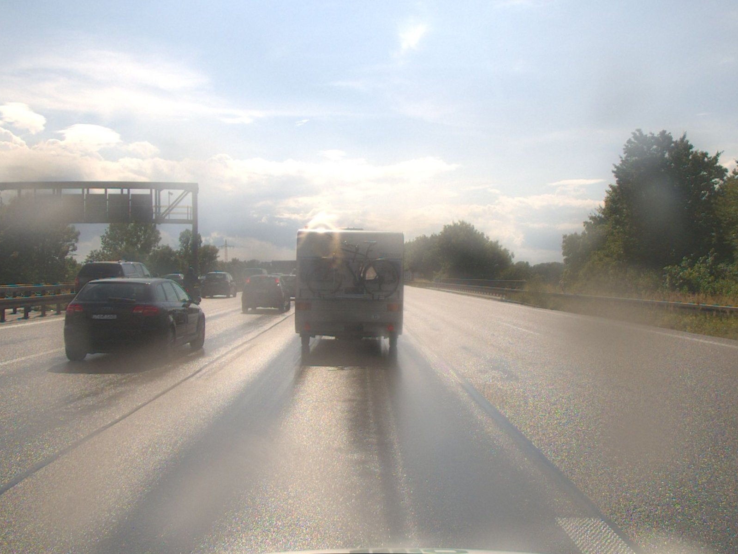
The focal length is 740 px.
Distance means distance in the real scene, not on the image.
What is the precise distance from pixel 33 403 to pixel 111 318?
329 cm

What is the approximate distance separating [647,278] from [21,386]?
29868mm

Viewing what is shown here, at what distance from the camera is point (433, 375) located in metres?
11.6

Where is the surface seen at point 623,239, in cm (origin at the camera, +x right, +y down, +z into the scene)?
(1325, -187, 3879)

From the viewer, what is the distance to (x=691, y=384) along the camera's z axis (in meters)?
10.8

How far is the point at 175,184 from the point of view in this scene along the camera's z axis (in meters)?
55.9

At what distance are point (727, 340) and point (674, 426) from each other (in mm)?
12691

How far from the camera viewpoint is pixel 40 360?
42.0 ft

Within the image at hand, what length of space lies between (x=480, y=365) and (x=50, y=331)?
40.6 ft

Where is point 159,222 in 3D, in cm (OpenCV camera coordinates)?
(-1563, -390, 5564)

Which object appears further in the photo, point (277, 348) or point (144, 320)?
point (277, 348)

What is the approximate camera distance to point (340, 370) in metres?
12.0

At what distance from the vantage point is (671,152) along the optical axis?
37677mm

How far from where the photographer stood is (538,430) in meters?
7.43

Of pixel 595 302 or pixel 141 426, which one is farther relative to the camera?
pixel 595 302

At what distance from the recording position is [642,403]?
9.06 metres

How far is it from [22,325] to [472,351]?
44.8 feet

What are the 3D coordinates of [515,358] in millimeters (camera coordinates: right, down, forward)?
(2789, 1481, 14161)

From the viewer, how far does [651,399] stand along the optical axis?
371 inches

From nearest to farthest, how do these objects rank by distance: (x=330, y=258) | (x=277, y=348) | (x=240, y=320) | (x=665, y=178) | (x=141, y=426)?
(x=141, y=426), (x=330, y=258), (x=277, y=348), (x=240, y=320), (x=665, y=178)

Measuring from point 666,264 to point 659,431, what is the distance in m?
31.2

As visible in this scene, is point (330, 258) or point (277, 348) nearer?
point (330, 258)

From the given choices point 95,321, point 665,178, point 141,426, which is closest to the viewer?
point 141,426
